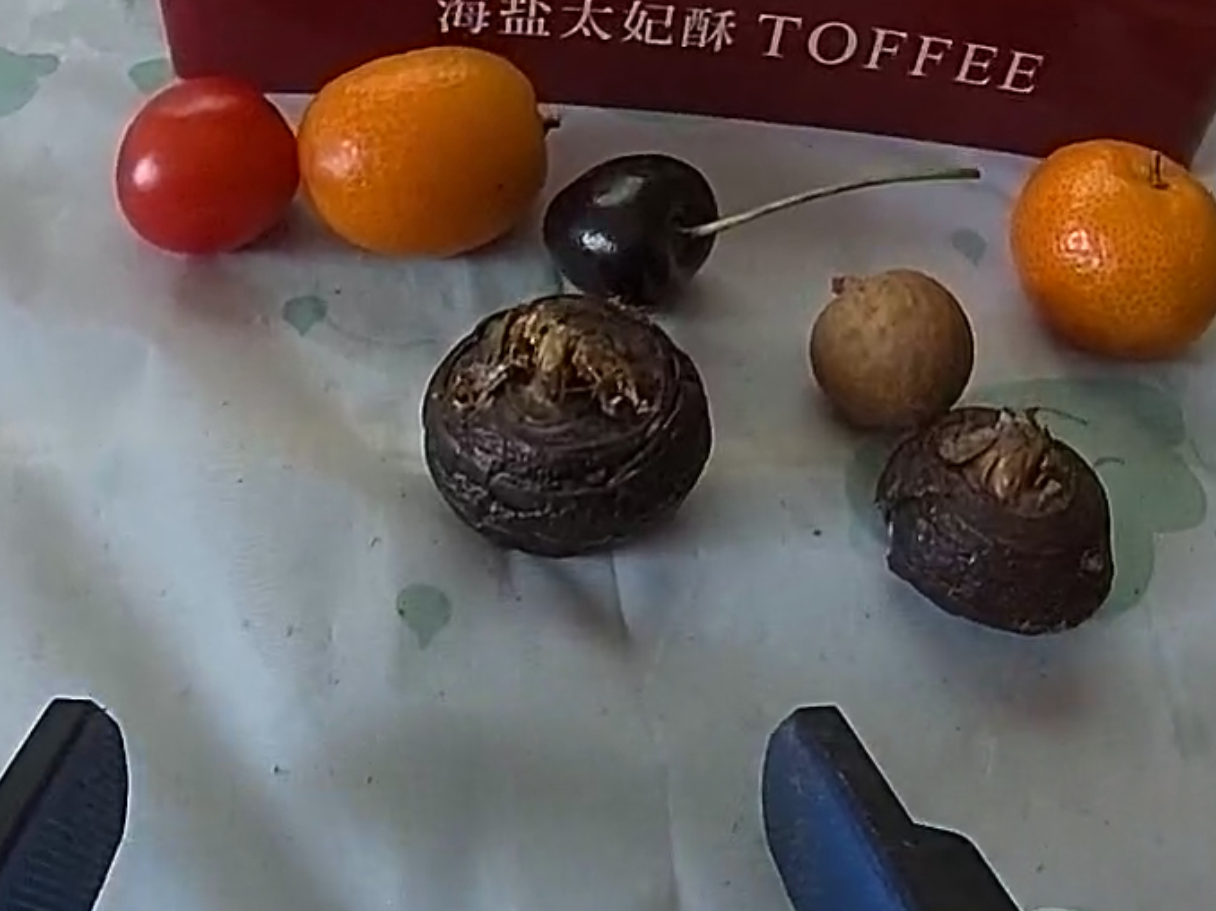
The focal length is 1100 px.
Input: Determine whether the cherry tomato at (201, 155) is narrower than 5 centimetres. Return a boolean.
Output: True
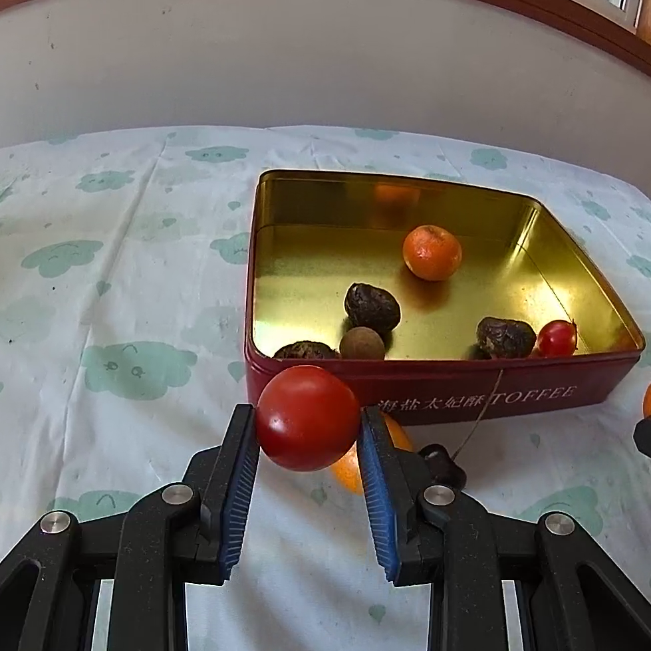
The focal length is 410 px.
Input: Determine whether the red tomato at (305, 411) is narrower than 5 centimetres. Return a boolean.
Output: True
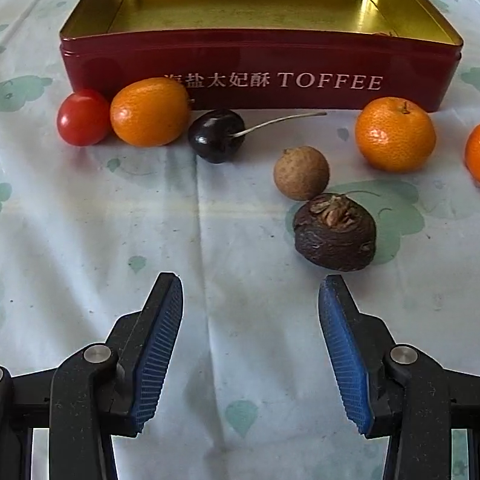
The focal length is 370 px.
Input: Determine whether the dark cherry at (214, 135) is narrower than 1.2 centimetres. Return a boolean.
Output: False
